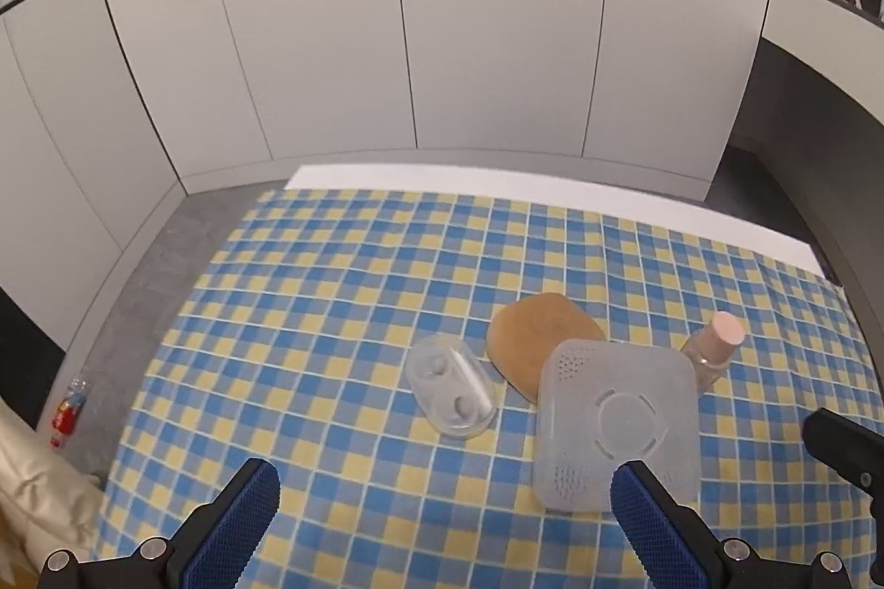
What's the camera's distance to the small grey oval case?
20 cm.
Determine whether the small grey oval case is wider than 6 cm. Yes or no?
No.
